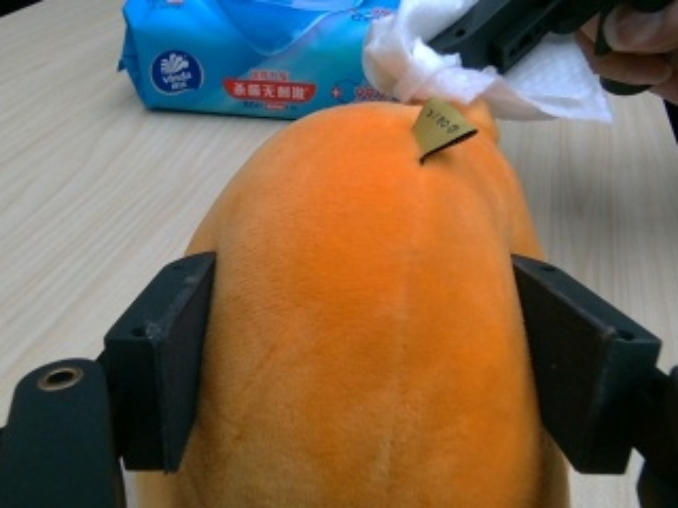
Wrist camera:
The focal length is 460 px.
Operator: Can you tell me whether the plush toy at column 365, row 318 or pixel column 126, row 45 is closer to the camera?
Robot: the plush toy at column 365, row 318
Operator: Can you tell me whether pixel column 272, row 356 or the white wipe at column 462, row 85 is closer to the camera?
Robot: pixel column 272, row 356
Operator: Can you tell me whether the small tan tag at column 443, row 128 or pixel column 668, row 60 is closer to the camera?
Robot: the small tan tag at column 443, row 128
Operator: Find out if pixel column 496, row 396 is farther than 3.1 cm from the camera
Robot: yes
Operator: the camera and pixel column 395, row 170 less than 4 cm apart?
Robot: no
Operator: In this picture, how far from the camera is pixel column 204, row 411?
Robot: about 3.0 in
